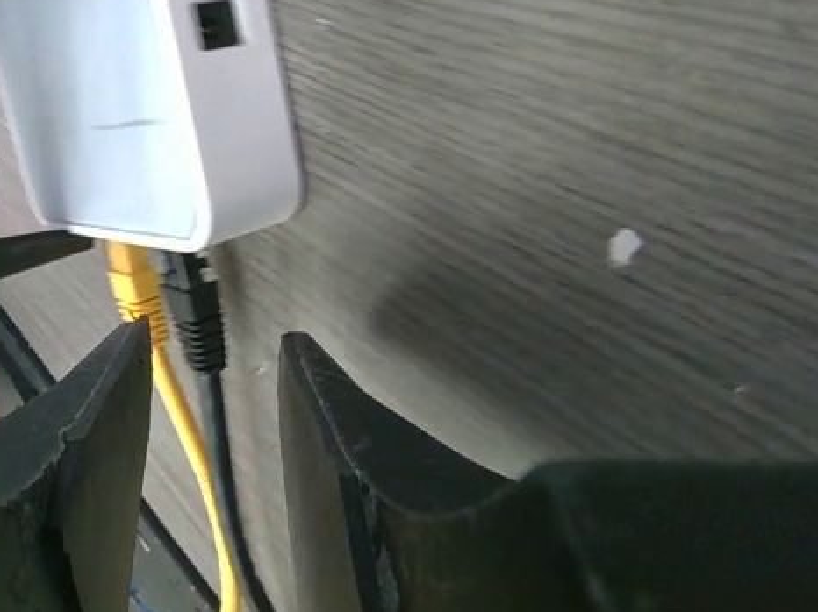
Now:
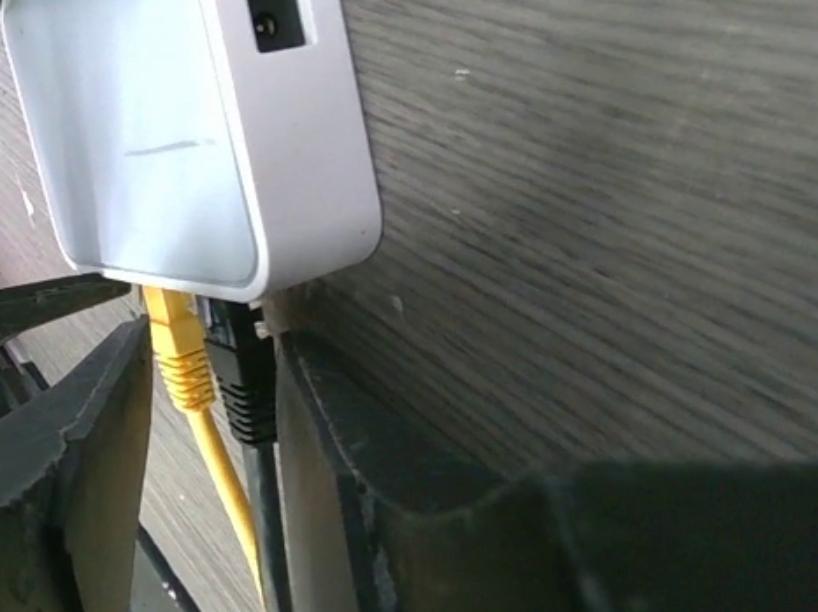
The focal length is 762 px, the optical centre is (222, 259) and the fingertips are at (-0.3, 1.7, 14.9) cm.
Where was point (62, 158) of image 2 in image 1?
[33, 127]
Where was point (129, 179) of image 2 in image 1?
[92, 149]
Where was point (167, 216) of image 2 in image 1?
[125, 182]
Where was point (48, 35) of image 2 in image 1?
[21, 21]
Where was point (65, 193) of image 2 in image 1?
[36, 158]
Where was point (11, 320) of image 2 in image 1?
out of view
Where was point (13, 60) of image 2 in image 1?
out of view
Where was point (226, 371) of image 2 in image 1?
[180, 310]
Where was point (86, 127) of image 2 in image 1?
[55, 102]
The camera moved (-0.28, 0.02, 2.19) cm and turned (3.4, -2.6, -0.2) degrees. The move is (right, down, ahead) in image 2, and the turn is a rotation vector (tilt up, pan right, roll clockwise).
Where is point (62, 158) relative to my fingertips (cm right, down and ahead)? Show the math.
Match in image 1: (33, 127)
Lens distortion: small, but the parallax is too slight for a reliable depth
Depth ≈ 17.5 cm
Right of the camera = (x - centre x) * depth / focal length = (62 - 222) * 17.5 / 762 = -3.7 cm
Down from the camera = (y - centre y) * depth / focal length = (158 - 259) * 17.5 / 762 = -2.3 cm
Offset = (right, down, depth) - fingertips = (-3.7, -2.3, 17.5) - (-0.3, 1.7, 14.9) = (-3.4, -4.0, 2.6) cm
If I closed now, would that point be between the fingertips? no
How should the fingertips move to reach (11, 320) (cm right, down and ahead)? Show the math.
Match in image 1: out of view, so can't triangulate
Depth ≈ 15.8 cm
Right of the camera = (x - centre x) * depth / focal length = (11 - 222) * 15.8 / 762 = -4.4 cm
Down from the camera = (y - centre y) * depth / focal length = (320 - 259) * 15.8 / 762 = 1.3 cm
Offset = (right, down, depth) - fingertips = (-4.4, 1.3, 15.8) - (-0.3, 1.7, 14.9) = (-4.1, -0.4, 0.9) cm
If I closed now, would that point be between the fingertips? maybe
